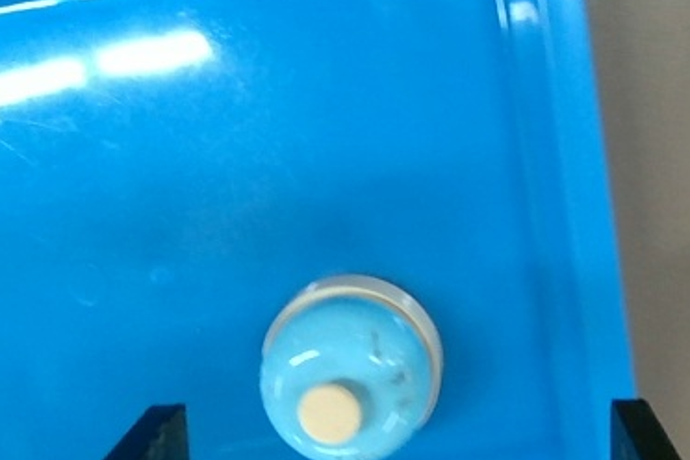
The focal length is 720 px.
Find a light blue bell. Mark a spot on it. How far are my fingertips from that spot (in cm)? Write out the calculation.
Where the fingertips would meet: at (398, 414), depth ≈ 16.4 cm
Light blue bell: at (349, 371), depth ≈ 22.8 cm
Forward = object depth - fingertip depth = 22.8 - 16.4 = 6.4 cm
Right of the fingertips ≈ -2.0 cm
Down from the fingertips ≈ 1.0 cm
Total distance = √(forward² + right² + down²) = √(6.4² + (-2.0)² + 1.0²) = 6.8 cm
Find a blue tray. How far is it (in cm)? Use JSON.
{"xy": [583, 76], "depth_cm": 21.8}
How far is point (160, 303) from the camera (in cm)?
26.9
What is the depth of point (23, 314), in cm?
27.3
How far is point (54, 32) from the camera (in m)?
0.26
